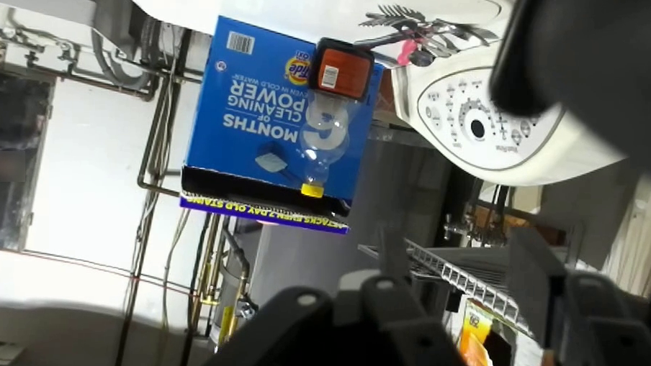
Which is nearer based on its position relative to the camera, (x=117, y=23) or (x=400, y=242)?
(x=400, y=242)

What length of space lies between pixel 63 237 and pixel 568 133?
188.0cm

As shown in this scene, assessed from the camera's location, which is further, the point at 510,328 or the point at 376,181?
the point at 376,181

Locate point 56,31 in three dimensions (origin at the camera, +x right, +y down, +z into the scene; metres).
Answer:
(-0.871, -0.492, 1.798)

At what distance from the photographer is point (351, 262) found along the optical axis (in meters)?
1.186

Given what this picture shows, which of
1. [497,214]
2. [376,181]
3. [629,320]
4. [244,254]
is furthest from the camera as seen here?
[244,254]

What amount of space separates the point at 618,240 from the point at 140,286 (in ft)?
5.428

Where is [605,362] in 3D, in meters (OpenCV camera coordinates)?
(0.048, 0.031, 0.087)

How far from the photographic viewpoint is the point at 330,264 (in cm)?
119.1

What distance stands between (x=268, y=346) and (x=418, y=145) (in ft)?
3.640

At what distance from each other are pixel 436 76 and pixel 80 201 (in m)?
1.621

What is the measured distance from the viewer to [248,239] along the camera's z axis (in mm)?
1614

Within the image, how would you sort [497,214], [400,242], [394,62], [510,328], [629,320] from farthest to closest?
[497,214], [394,62], [510,328], [400,242], [629,320]

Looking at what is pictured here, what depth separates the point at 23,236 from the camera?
1952mm

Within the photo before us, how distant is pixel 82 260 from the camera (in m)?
1.962

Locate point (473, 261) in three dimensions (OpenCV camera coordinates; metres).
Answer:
(0.216, 0.114, 0.753)

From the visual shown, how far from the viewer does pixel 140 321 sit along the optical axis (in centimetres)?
197.5

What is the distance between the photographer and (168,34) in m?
1.916

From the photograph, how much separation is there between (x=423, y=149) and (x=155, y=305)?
4.031 feet

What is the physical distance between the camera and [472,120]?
67.9 cm

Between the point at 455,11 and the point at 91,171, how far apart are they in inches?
68.90

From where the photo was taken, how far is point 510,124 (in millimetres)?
603

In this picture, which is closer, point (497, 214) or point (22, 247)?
point (497, 214)
